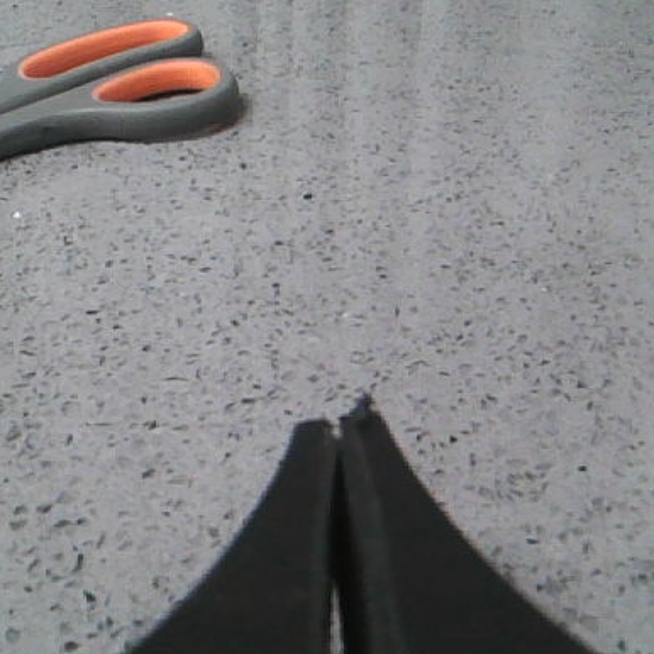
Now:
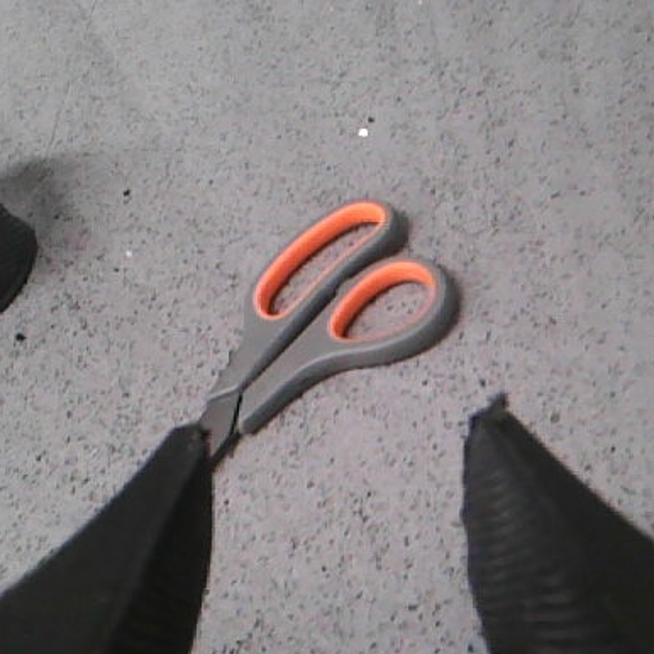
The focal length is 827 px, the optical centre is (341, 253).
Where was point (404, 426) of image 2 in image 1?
[145, 184]
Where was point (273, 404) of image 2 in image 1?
[1, 141]
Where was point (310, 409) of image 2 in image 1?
[44, 161]
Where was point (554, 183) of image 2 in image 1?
[365, 56]
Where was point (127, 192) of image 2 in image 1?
out of view
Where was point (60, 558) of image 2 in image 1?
on the gripper
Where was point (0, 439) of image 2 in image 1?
out of view
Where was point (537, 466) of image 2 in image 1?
on the gripper
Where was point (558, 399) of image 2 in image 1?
[316, 183]
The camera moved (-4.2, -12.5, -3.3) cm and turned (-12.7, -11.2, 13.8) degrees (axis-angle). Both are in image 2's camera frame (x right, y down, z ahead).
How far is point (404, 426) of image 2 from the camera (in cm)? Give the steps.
Match in image 1: (145, 184)
Lens distortion: small
Corrected for the turn = (145, 184) rotated by (12.7, 11.2, -13.8) degrees = (272, 30)
Parallax in y = 30 − 426 = -396 px
Pixels from centre = 30 − 253 = -223 px
Depth = (focal length × move down − pixels from centre × move ahead) / parallax = (827 × (-12.5) − (-223) × (-3.3)) / (-396) = (-10337.5 − 735.9) / (-396) = -11073.4 / (-396) = 28.0 cm
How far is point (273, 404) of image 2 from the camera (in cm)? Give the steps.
Match in image 1: (1, 141)
Lens distortion: small
Corrected for the turn = (1, 141) rotated by (12.7, 11.2, -13.8) degrees = (129, 26)
Parallax in y = 26 − 404 = -378 px
Pixels from centre = 26 − 253 = -227 px
Depth = (focal length × move down − pixels from centre × move ahead) / parallax = (827 × (-12.5) − (-227) × (-3.3)) / (-378) = (-10337.5 − 749.1) / (-378) = -11086.6 / (-378) = 29.3 cm
